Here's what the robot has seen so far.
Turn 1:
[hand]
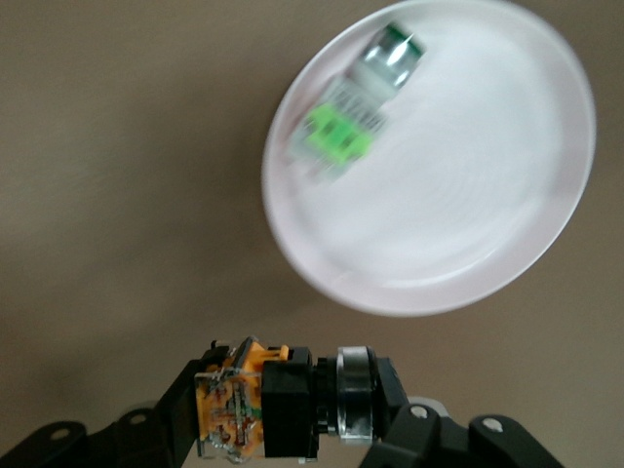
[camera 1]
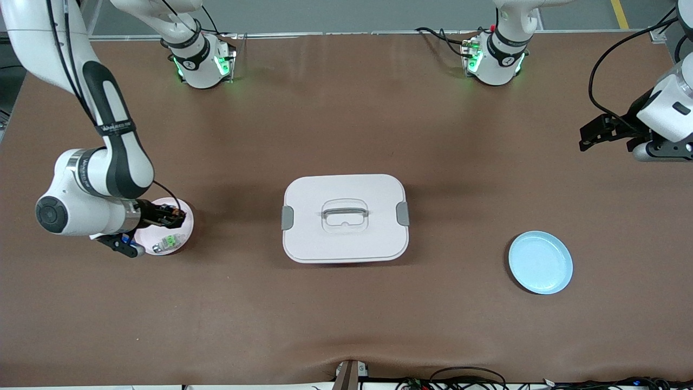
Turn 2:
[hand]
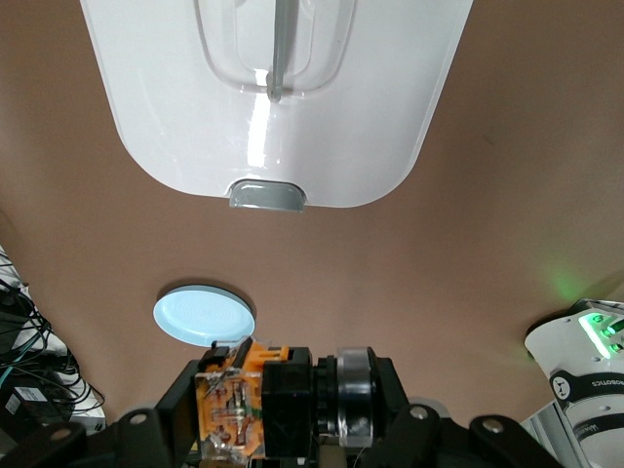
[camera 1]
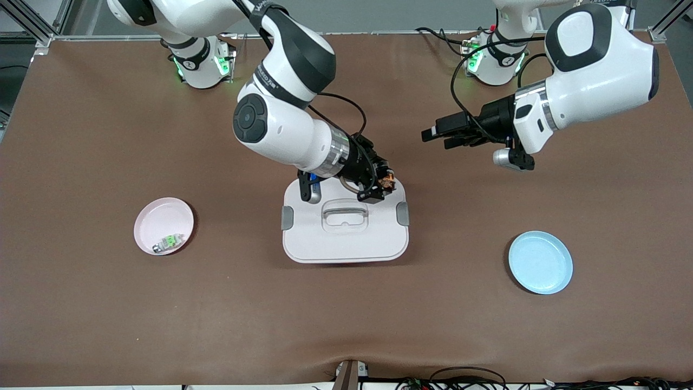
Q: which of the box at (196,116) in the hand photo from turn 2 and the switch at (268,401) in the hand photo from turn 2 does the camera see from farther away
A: the box
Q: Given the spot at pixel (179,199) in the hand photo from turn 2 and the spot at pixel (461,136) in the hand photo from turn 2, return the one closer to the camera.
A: the spot at pixel (461,136) in the hand photo from turn 2
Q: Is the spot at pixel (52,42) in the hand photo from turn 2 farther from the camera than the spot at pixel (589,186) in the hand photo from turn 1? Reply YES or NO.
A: YES
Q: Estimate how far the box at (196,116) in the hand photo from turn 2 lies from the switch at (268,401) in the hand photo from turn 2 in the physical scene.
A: around 22.0 cm
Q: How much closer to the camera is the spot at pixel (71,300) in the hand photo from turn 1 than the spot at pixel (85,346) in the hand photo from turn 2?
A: 54.6 cm
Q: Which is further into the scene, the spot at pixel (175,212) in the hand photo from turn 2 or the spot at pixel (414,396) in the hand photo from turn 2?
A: the spot at pixel (414,396) in the hand photo from turn 2
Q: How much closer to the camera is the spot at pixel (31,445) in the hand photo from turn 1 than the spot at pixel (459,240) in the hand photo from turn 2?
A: 48.0 cm
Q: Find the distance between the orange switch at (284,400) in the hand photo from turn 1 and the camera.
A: around 12.7 cm
